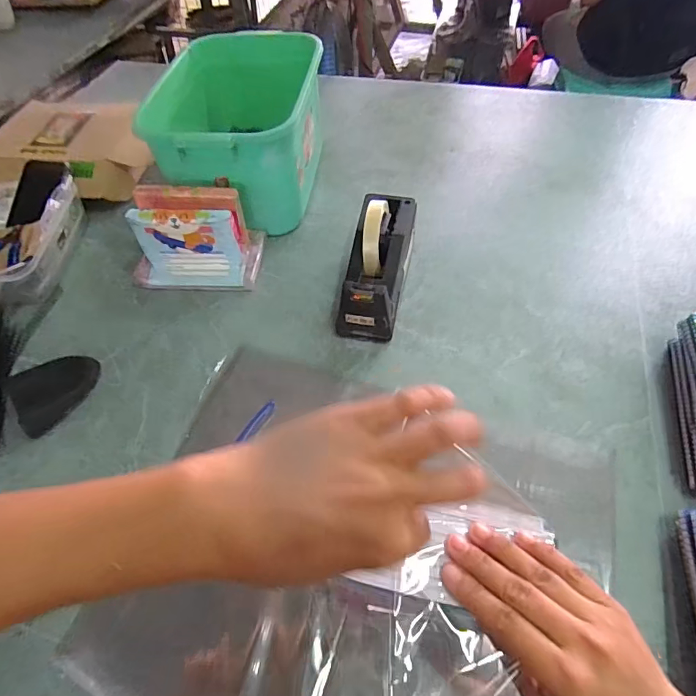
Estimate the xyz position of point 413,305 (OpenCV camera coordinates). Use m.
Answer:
(0.095, -0.062, 0.675)

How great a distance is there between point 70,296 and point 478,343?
2.097 feet

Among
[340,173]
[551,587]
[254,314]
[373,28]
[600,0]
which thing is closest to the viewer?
[551,587]

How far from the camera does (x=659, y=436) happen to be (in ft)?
1.735

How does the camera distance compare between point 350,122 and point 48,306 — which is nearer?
point 48,306

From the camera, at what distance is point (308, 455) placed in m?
0.198

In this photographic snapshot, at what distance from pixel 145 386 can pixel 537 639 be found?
1.753ft

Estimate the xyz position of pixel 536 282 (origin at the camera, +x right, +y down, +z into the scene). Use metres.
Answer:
(0.277, -0.096, 0.680)

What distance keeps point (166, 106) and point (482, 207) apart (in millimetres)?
545

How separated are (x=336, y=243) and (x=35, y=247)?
477mm

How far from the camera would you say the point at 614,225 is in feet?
2.452

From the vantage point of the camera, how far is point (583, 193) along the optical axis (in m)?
0.798

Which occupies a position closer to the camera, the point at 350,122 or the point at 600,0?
the point at 350,122

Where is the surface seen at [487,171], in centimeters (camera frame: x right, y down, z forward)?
(26.0, -33.0, 86.4)

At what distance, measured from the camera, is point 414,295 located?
2.249 ft

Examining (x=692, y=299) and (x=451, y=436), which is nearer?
(x=451, y=436)

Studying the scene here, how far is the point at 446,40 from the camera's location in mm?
2234

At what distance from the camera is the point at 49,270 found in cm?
73.4

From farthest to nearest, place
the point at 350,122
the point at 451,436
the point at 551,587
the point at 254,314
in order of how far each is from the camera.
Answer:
the point at 350,122
the point at 254,314
the point at 551,587
the point at 451,436

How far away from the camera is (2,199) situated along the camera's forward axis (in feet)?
2.723

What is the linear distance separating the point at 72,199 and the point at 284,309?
443 mm

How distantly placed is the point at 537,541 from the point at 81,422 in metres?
0.540

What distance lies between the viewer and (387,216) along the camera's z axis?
629 millimetres
